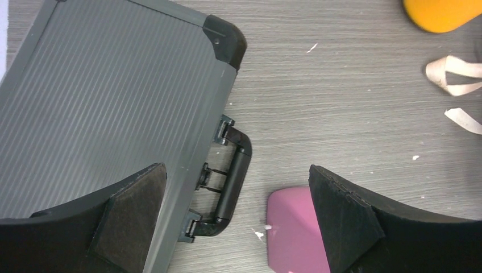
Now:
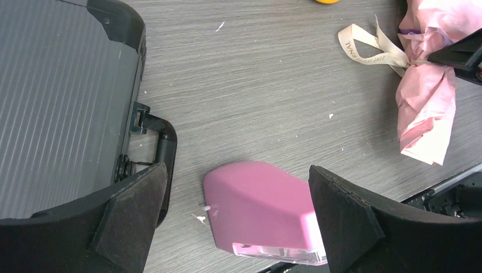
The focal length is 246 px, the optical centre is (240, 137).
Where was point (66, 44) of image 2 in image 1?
[180, 59]
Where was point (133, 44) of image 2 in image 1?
[235, 64]
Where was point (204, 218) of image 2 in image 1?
[262, 234]
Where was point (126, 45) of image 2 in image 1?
[229, 65]
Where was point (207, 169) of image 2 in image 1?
[274, 188]
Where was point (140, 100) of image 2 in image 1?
[225, 111]
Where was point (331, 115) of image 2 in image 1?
[416, 157]
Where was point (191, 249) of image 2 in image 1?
[245, 262]
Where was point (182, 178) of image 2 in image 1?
[249, 191]
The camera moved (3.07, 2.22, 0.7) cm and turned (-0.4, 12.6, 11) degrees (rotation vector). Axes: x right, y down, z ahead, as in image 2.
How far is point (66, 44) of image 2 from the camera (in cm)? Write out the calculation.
Same point in image 1: (180, 59)
Lens distortion: small
Corrected for the turn = (180, 59) rotated by (0.4, -12.6, -11) degrees = (103, 70)
Shift in x = 103 - 66 = 37 px
Pixels from centre = 103 - 240 = -137 px
Depth = (focal length * move right - pixels from centre * move ahead) / shift = (246 * 3.07 - (-137) * 0.7) / 37 = (755.22 - (-95.9)) / 37 = 851.12 / 37 = 23.0 cm
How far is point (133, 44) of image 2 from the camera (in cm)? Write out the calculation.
Same point in image 1: (235, 64)
Lens distortion: small
Corrected for the turn = (235, 64) rotated by (0.4, -12.6, -11) degrees = (165, 67)
Shift in x = 165 - 133 = 32 px
Pixels from centre = 165 - 240 = -75 px
Depth = (focal length * move right - pixels from centre * move ahead) / shift = (246 * 3.07 - (-75) * 0.7) / 32 = (755.22 - (-52.5)) / 32 = 807.72 / 32 = 25.2 cm
